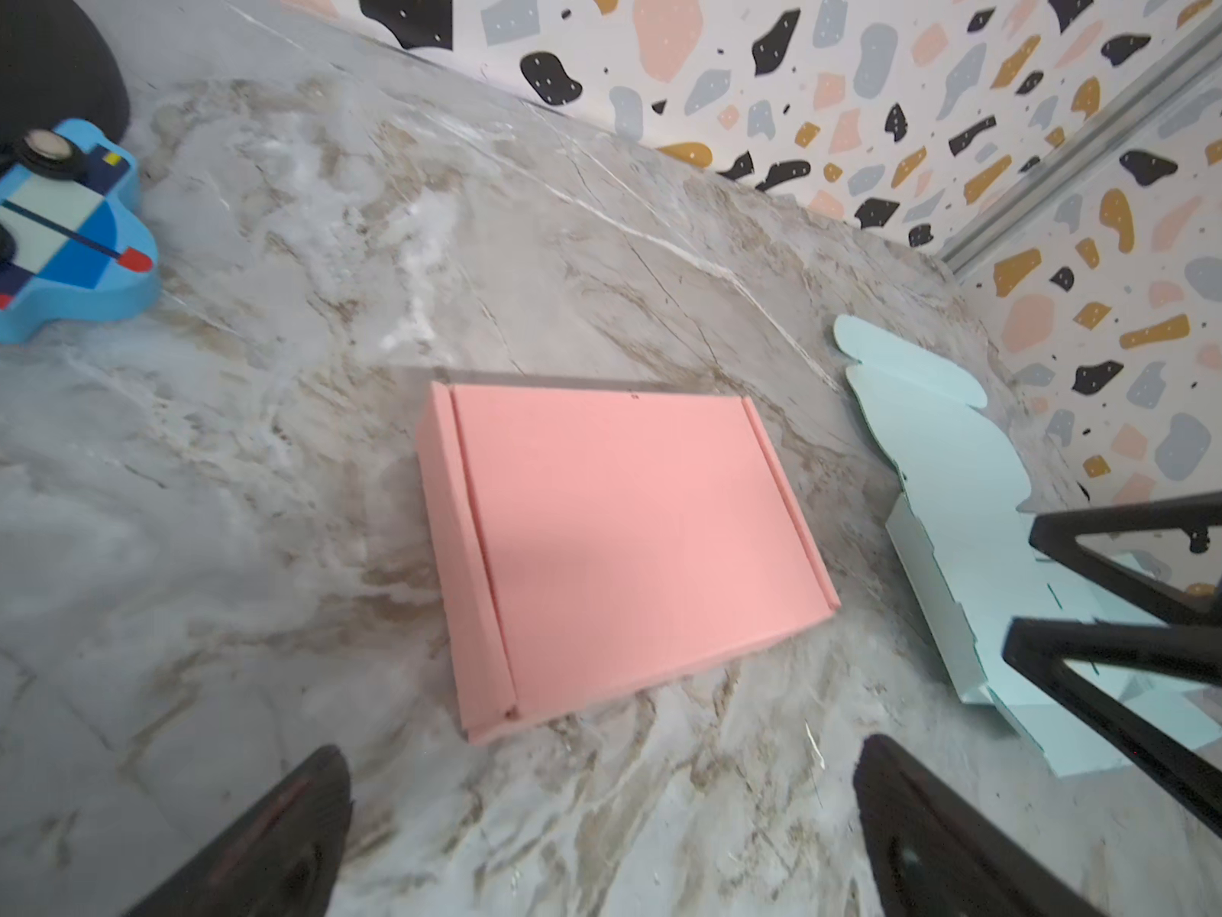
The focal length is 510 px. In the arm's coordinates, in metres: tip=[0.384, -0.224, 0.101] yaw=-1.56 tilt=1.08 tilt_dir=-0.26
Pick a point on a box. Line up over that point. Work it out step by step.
Box: pixel (622, 549)
Spot straight below the gripper: (466, 800)
Error right in the picture ≈ 0.035 m
Error up in the picture ≈ 0.069 m
Picture right, in the arm's axes = (cos(yaw), sin(yaw)) = (cos(-1.56), sin(-1.56)) = (0.011, -1.000)
Picture up, in the arm's axes = (-sin(yaw), cos(yaw)) = (1.000, 0.011)
Move = error right * picture right + error up * picture up = 0.035 * (0.011, -1.000) + 0.069 * (1.000, 0.011) = (0.069, -0.034) m
Target = tip + move = (0.384, -0.224) + (0.069, -0.034) = (0.453, -0.258) m
Distance to move = sqrt(0.069^2 + (-0.034)^2) = 0.077 m
Lined up to begin with (within 0.02 m)? 0.077 >= 0.02, so no
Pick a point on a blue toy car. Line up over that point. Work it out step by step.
Blue toy car: pixel (36, 238)
Spot straight below the gripper: (466, 800)
Error right in the picture ≈ -0.154 m
Error up in the picture ≈ 0.136 m
Picture right, in the arm's axes = (cos(yaw), sin(yaw)) = (cos(-1.56), sin(-1.56)) = (0.011, -1.000)
Picture up, in the arm's axes = (-sin(yaw), cos(yaw)) = (1.000, 0.011)
Move = error right * picture right + error up * picture up = -0.154 * (0.011, -1.000) + 0.136 * (1.000, 0.011) = (0.134, 0.155) m
Target = tip + move = (0.384, -0.224) + (0.134, 0.155) = (0.518, -0.069) m
Distance to move = sqrt(0.134^2 + 0.155^2) = 0.205 m
Lined up to begin with (within 0.02 m)? 0.205 >= 0.02, so no
